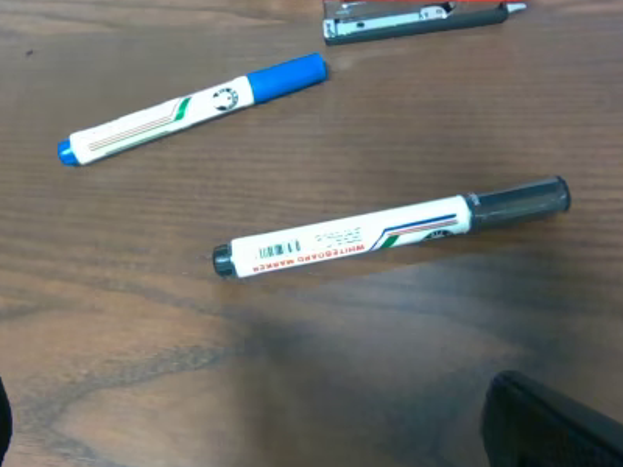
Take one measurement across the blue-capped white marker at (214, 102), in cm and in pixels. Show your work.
Real size ≈ 13.8 cm
Endpoints: (59, 155), (324, 65)
Size in the image = √((324 − 59)² + (155 − 65)²) = 280 px
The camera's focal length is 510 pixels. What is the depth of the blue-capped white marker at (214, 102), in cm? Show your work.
Depth = focal length × real size / size in the image = 510 × 13.8 / 280 = 25.1 cm
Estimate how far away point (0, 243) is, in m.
0.243
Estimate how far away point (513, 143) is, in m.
0.220
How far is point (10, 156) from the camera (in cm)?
27.2
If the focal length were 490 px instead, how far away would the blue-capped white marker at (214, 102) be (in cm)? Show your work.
Depth = focal length × real size / size in the image = 490 × 13.8 / 280 = 24.1 cm
